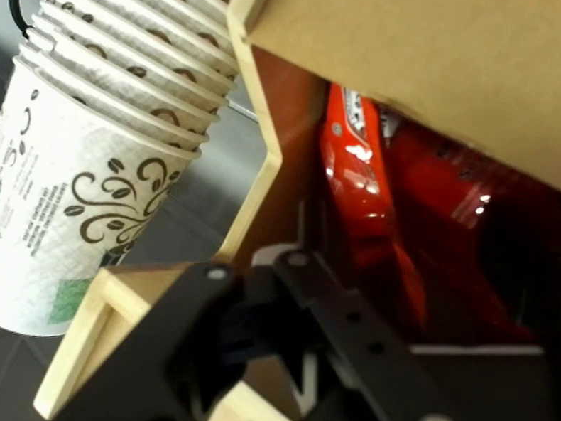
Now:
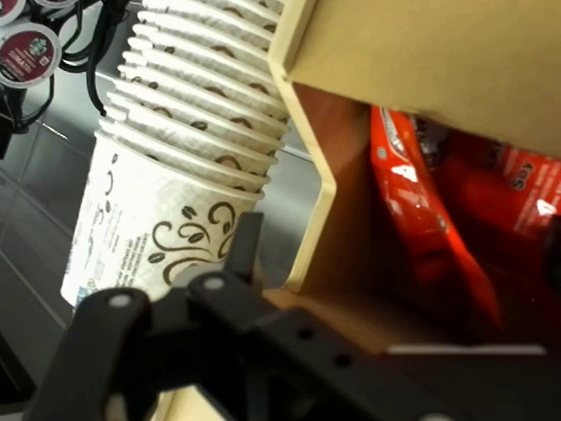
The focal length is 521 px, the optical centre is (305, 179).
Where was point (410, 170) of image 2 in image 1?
[364, 152]
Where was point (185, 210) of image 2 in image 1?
[112, 163]
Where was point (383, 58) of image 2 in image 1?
[356, 35]
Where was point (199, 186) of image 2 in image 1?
[130, 138]
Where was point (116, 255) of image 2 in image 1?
[27, 203]
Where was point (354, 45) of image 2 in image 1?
[326, 14]
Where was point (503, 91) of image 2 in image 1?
[481, 93]
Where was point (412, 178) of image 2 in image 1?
[365, 160]
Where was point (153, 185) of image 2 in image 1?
[78, 131]
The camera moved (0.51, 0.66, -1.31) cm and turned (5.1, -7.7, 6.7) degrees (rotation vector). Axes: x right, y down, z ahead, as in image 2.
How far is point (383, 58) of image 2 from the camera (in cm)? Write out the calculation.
In image 1: (356, 35)
Lens distortion: small
With the camera's turn undone = (356, 35) rotated by (-5.1, 7.7, -6.7) degrees = (411, 72)
Disparity in x = 411 − 383 = 28 px
Pixels from centre = 411 − 305 = 106 px
Depth = (focal length × move right − pixels from centre × move ahead) / disparity = (521 × 0.51 − 106 × (-1.31)) / 28 = (265.71 − (-138.86)) / 28 = 404.57 / 28 = 14.4 cm
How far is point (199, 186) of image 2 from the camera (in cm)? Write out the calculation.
In image 1: (130, 138)
Lens distortion: small
With the camera's turn undone = (130, 138) rotated by (-5.1, 7.7, -6.7) degrees = (204, 201)
Disparity in y = 201 − 186 = 15 px
Pixels from centre = 201 − 179 = 22 px
Depth = (focal length × move down − pixels from centre × move ahead) / disparity = (521 × 0.66 − 22 × (-1.31)) / 15 = (343.86 − (-28.82)) / 15 = 372.68 / 15 = 24.8 cm
